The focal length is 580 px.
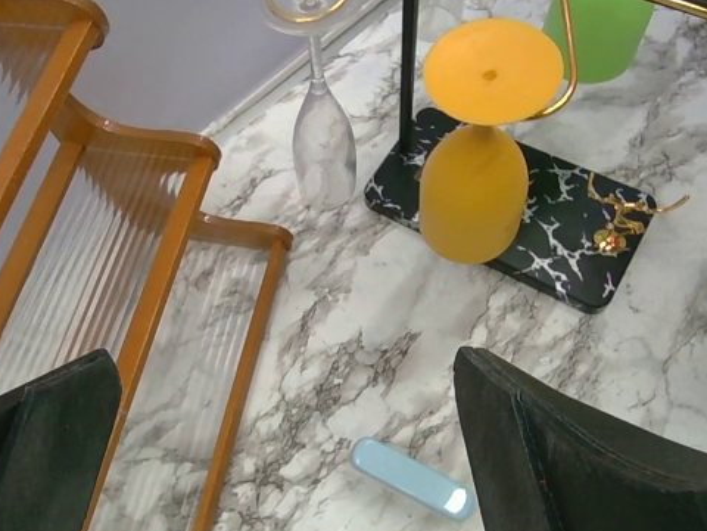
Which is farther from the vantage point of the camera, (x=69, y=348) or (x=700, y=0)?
(x=69, y=348)

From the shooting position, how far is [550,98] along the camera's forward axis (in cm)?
31.4

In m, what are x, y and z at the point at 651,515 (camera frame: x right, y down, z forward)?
(0.034, 0.028, 0.067)

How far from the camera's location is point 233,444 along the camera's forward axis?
1.694 feet

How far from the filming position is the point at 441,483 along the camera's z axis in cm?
45.9

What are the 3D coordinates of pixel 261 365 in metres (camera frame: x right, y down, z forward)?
(-0.091, 0.097, 0.558)

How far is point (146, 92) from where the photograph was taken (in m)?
0.612

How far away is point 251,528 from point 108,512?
0.443ft

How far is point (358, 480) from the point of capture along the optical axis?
503 mm

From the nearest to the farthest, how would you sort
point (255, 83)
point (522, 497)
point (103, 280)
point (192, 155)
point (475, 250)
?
point (522, 497) → point (475, 250) → point (192, 155) → point (103, 280) → point (255, 83)

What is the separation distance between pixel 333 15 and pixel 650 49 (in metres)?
0.504

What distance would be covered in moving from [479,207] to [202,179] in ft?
0.721

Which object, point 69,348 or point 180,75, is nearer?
point 69,348

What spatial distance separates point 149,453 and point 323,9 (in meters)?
0.411

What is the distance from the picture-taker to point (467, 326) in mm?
561

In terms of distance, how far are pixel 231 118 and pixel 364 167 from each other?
0.603 ft

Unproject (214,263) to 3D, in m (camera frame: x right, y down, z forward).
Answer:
(-0.150, -0.002, 0.612)

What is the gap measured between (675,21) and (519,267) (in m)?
0.394

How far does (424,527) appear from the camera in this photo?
48.3 centimetres

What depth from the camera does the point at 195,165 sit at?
1.555 feet

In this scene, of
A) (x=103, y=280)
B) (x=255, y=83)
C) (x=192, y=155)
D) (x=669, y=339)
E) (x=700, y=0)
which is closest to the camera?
(x=700, y=0)

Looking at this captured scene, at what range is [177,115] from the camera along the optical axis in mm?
663

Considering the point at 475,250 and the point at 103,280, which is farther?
the point at 103,280
